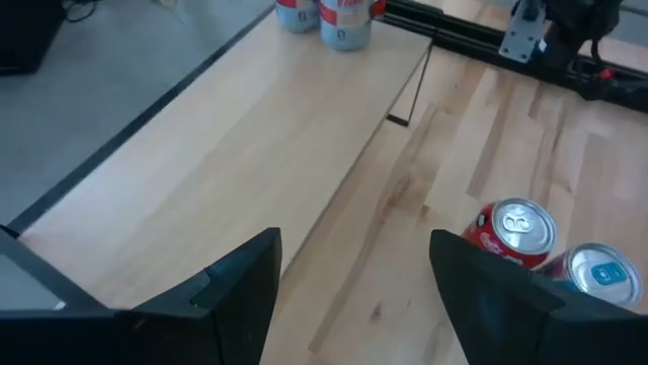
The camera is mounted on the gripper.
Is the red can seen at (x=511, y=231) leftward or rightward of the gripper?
right
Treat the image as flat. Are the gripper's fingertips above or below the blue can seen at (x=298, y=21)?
below
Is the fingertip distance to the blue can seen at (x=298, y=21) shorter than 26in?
yes
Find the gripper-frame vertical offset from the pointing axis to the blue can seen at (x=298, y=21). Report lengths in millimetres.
104mm up
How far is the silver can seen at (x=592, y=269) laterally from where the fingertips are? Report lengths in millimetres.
195mm right
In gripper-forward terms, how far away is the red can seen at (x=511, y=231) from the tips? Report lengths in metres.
~0.153m
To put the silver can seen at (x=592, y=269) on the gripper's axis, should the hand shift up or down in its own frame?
down
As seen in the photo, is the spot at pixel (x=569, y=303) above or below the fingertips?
below
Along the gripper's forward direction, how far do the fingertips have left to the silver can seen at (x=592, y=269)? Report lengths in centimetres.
~11.8cm
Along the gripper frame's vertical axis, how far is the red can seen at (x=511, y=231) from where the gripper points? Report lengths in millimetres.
77mm down
